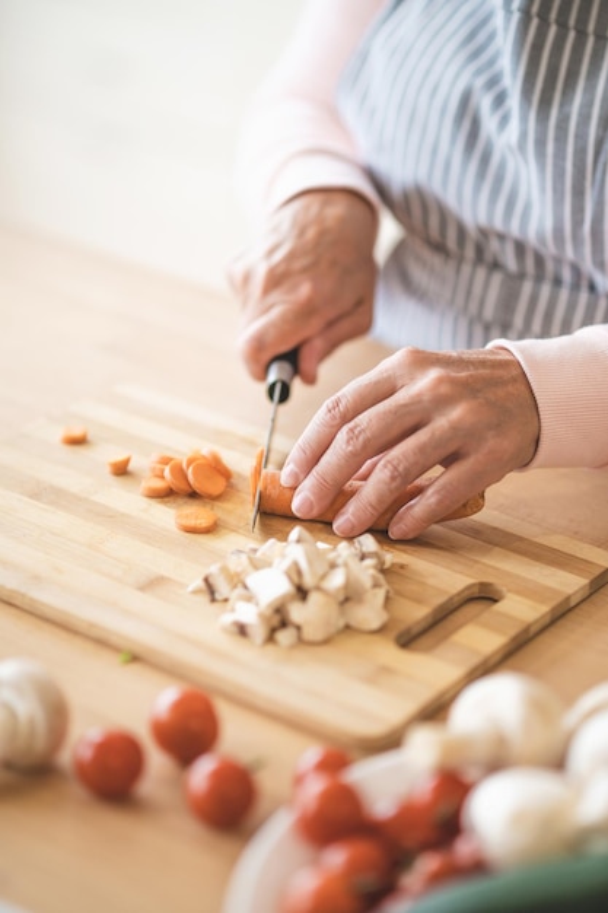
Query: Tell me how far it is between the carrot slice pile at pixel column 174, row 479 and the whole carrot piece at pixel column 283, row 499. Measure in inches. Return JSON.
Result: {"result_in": 2.9}
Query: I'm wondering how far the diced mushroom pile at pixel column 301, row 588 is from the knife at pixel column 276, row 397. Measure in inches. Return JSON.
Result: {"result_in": 10.9}
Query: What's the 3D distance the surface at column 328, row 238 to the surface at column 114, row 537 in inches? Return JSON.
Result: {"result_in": 14.5}
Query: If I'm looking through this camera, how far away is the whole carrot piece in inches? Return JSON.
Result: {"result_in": 46.5}
